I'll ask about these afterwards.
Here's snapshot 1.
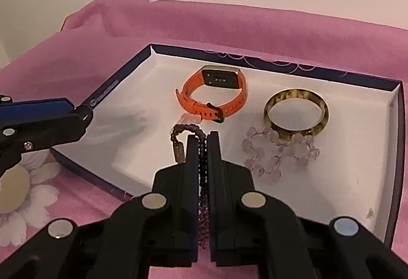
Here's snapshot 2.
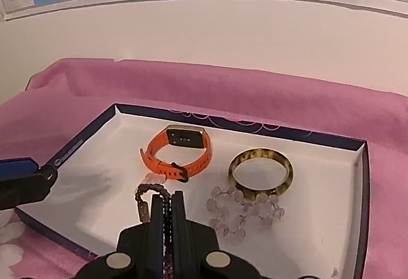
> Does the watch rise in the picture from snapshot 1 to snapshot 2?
No.
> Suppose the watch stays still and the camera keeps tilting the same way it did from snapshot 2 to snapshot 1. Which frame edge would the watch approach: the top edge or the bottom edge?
The top edge.
